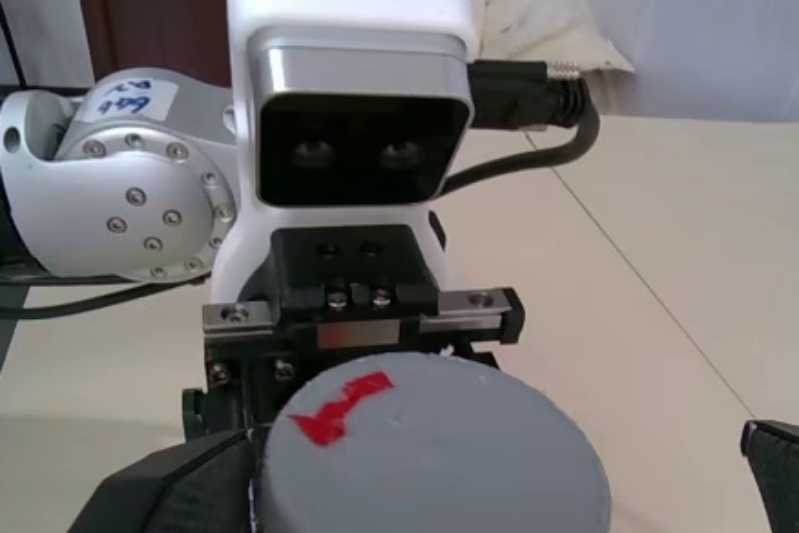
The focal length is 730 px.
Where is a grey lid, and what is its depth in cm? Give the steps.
Location: (433, 497)
Opposite edges: (263, 502), (610, 502)
Apparent size = 610 - 263 = 347 px
Real size ≈ 4.5 cm
Distance from the camera = focal length × real size / apparent size = 730 × 4.5 / 347 = 9.5 cm
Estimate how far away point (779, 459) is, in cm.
9.2
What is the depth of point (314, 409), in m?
0.103
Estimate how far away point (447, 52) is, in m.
0.134
